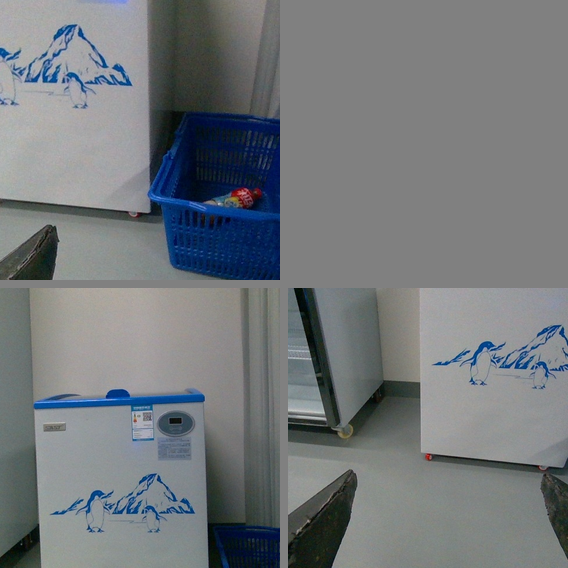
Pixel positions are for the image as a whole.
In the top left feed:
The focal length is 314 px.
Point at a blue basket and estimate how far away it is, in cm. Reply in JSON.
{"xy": [240, 227], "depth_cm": 64.7}
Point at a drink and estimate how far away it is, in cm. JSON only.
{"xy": [235, 198], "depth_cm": 87.4}
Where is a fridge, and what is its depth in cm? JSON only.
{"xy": [47, 93], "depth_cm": 70.7}
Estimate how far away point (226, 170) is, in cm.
98.6
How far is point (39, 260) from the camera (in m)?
0.086
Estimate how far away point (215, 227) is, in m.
0.663
